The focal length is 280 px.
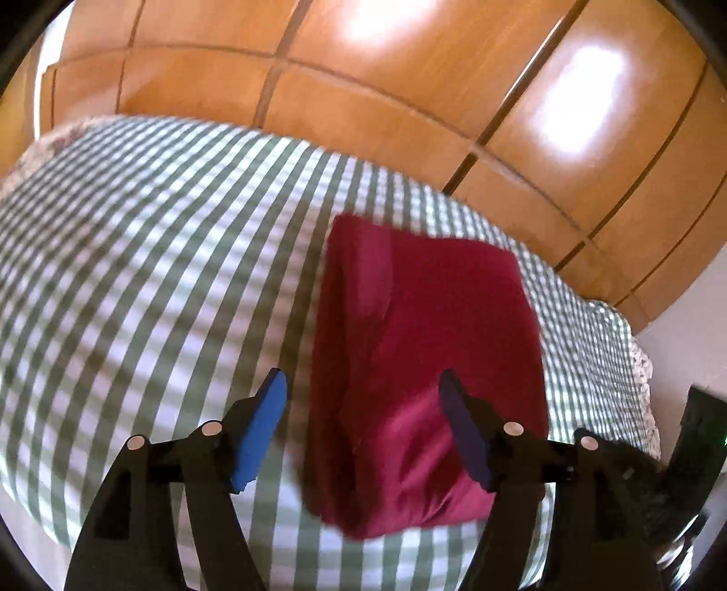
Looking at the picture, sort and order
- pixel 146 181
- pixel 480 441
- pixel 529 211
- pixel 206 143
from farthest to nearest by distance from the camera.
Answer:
1. pixel 529 211
2. pixel 206 143
3. pixel 146 181
4. pixel 480 441

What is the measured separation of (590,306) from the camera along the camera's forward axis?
0.648 meters

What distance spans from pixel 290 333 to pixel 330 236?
0.118m

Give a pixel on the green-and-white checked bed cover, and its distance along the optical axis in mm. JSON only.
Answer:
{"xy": [150, 272], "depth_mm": 191}

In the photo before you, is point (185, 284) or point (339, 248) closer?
point (185, 284)

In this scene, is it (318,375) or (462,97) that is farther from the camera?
(462,97)

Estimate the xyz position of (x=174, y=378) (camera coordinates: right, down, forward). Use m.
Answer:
(-0.128, 0.049, 0.157)

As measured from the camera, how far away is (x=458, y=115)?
398mm

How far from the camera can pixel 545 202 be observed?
0.502 meters

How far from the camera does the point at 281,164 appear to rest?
363mm

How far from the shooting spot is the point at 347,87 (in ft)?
1.237

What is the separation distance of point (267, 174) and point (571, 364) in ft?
1.864

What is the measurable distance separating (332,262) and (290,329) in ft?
0.249

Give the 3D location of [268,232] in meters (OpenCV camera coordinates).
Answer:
(-0.099, -0.077, 0.278)

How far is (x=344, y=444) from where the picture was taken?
0.163 metres

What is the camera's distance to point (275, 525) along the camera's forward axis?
12.7cm

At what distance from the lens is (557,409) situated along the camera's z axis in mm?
309

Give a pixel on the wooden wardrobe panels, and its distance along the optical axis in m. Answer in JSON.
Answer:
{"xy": [409, 91], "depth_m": 0.374}

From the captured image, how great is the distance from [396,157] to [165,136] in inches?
16.17
